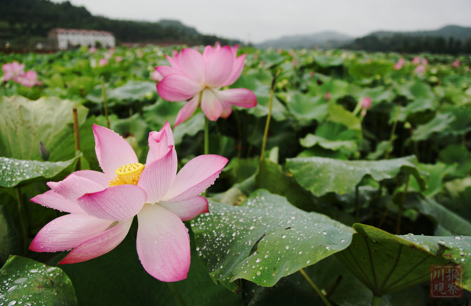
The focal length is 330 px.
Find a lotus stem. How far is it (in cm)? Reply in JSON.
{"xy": [267, 124], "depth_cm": 70.3}
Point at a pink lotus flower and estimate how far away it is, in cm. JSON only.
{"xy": [130, 200], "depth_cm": 34.2}
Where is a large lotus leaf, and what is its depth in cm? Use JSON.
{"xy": [263, 239], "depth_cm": 43.9}
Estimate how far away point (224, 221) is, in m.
0.506
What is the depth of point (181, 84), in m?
0.579
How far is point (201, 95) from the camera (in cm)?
62.6
